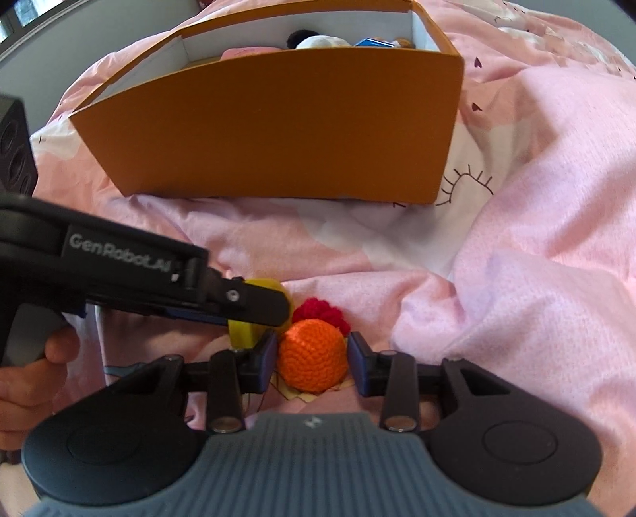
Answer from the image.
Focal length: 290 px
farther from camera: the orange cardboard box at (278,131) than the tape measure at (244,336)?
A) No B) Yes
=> B) Yes
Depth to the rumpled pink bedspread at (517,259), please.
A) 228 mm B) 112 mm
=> B) 112 mm
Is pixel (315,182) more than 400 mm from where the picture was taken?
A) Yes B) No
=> B) No
